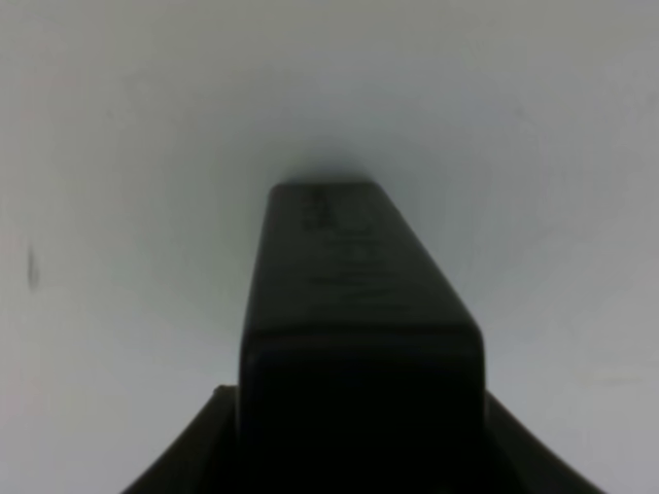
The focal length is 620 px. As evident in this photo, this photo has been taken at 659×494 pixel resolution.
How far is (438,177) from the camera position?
179 mm

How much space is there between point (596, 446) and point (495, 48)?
0.447ft

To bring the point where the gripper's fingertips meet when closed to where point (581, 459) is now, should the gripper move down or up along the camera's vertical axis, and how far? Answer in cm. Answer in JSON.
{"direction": "down", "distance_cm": 4.1}

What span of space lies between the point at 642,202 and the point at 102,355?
0.547ft

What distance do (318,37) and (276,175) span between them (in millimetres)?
38

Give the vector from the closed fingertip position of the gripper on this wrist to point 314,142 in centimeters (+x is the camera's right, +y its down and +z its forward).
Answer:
(-0.9, -6.0, 4.9)

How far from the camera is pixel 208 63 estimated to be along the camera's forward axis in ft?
0.538

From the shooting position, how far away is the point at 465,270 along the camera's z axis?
0.621 feet

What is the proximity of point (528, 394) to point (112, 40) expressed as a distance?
162 mm

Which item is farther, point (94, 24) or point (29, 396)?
point (29, 396)

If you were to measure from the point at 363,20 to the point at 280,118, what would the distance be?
1.32 inches

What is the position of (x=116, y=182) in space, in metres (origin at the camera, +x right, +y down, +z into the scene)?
(-0.059, -0.019, 0.171)

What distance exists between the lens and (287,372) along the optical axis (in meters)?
0.083

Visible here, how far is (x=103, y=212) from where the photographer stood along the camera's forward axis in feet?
0.569

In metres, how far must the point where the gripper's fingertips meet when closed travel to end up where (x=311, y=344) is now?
0.044

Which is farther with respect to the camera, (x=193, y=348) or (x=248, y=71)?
(x=193, y=348)

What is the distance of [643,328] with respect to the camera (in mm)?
201

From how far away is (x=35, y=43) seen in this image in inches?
6.25

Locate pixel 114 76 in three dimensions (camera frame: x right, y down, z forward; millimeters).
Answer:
(-57, -45, 163)

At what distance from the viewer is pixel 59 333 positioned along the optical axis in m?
0.184

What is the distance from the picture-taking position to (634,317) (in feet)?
0.654

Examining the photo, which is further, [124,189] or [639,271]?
[639,271]

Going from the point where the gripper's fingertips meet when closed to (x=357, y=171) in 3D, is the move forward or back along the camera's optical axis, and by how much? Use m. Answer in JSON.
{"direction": "forward", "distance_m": 0.053}

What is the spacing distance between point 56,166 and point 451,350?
0.422 ft

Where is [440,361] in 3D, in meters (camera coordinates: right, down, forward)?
(0.014, 0.015, 0.084)
